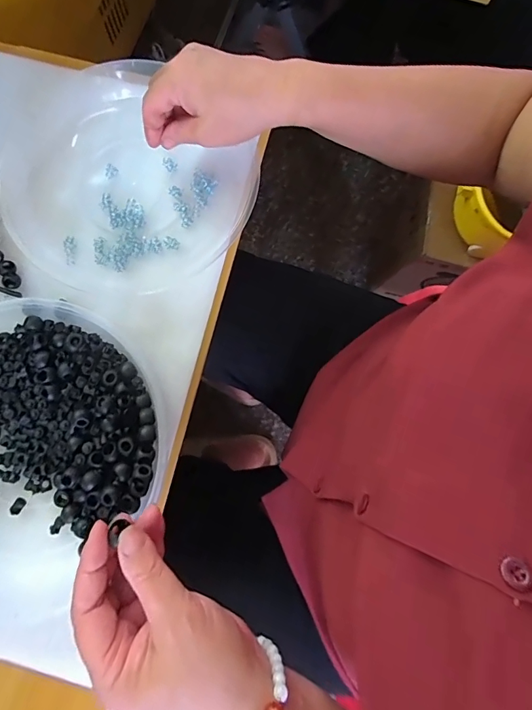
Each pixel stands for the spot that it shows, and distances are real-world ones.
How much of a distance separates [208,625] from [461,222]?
0.636 meters

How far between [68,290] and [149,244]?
86 mm

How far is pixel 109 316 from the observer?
0.363 meters

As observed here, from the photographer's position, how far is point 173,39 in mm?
986

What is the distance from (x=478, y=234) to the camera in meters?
0.660

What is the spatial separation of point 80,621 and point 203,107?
0.346 m

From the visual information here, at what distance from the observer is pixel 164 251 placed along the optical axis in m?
0.376

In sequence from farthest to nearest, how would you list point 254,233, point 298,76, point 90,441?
point 254,233 → point 90,441 → point 298,76

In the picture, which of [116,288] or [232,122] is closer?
[232,122]

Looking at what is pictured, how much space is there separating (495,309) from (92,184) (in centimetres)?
35.8

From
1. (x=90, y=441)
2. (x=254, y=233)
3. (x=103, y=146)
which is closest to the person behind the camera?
(x=90, y=441)

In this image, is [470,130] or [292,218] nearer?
[470,130]

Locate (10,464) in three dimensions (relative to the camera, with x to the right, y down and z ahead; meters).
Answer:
(-0.213, 0.086, 0.348)

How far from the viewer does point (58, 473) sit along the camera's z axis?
346mm

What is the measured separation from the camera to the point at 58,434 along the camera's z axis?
1.140 ft

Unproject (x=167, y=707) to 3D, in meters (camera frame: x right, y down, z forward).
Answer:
(-0.055, 0.184, 0.255)

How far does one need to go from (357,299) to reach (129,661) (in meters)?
0.398

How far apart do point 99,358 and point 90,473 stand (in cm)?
8.9

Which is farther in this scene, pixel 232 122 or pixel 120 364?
pixel 120 364

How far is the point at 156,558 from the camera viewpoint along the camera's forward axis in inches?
10.51

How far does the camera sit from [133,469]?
13.20 inches

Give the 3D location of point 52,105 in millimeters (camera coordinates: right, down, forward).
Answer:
(-225, -263, 380)

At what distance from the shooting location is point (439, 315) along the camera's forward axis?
0.277 m
